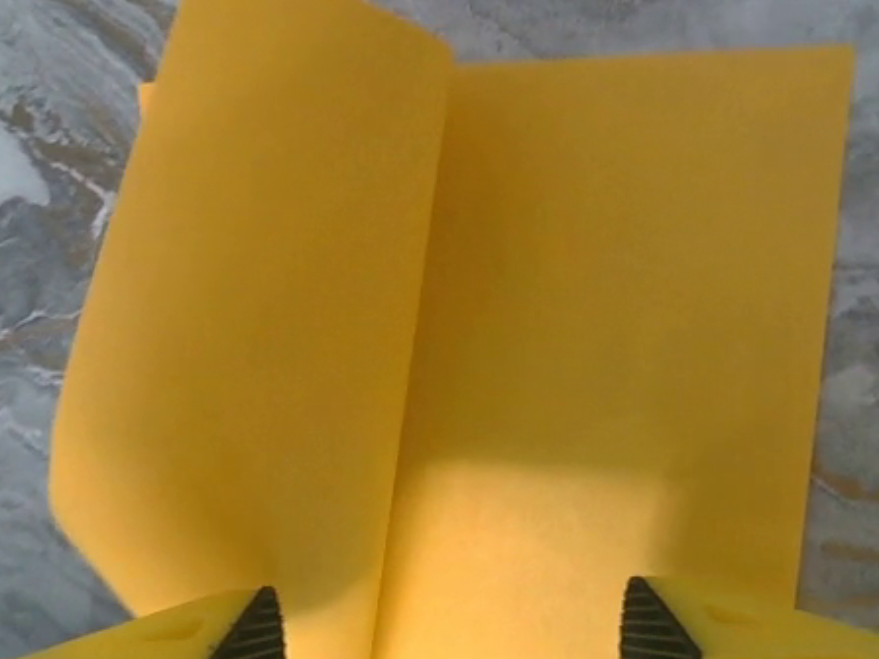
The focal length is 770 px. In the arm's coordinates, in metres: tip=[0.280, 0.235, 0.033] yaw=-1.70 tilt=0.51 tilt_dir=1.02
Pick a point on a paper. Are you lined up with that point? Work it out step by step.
Paper: at (594, 410)
Going straight down, the gripper lands at: (501, 557)
Error right in the image ≈ 0.012 m
Error up in the image ≈ 0.024 m
Image right, in the arm's axes = (cos(yaw), sin(yaw)) = (cos(-1.70), sin(-1.70)) = (-0.129, -0.992)
Image up, in the arm's axes = (-sin(yaw), cos(yaw)) = (0.992, -0.129)
Move = error right * image right + error up * image up = 0.012 * (-0.129, -0.992) + 0.024 * (0.992, -0.129) = (0.022, -0.015) m
Target = tip + move = (0.280, 0.235) + (0.022, -0.015) = (0.302, 0.220) m
Distance to move = sqrt(0.022^2 + (-0.015)^2) = 0.027 m
Lined up (within 0.02 m)? 0.027 >= 0.02, so no
